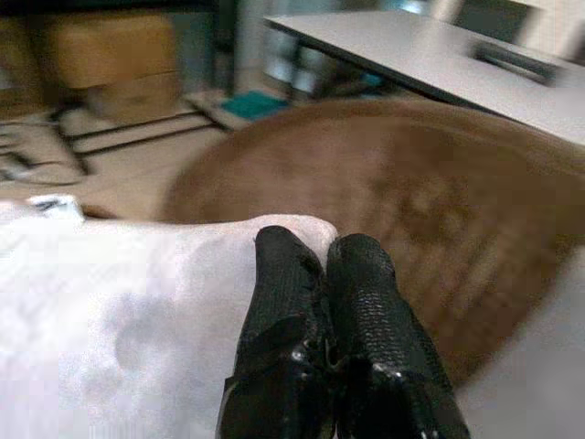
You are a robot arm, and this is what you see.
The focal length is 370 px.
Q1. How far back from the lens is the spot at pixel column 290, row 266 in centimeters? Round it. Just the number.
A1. 7

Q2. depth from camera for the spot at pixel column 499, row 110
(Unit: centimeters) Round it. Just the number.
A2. 59

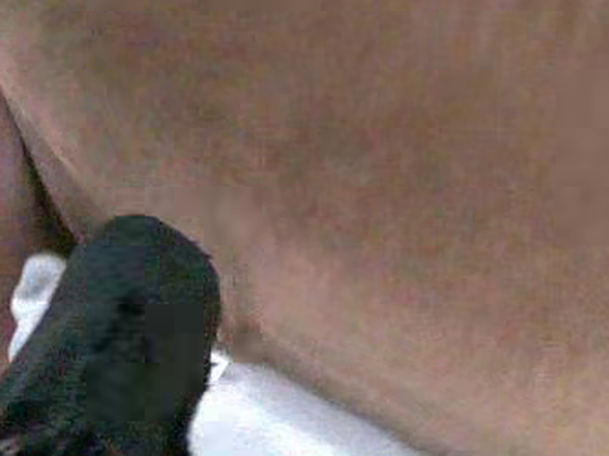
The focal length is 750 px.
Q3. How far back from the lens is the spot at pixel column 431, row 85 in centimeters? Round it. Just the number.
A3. 33

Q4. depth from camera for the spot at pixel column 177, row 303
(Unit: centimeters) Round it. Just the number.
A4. 9

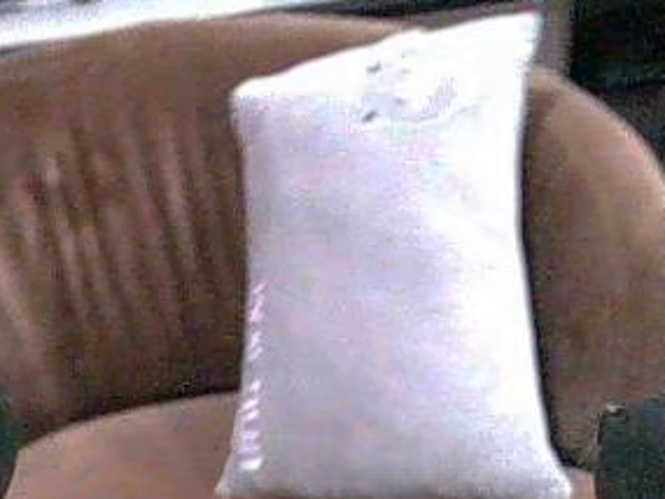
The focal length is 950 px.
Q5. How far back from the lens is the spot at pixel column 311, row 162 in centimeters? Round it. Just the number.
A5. 79

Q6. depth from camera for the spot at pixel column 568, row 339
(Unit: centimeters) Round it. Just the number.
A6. 80

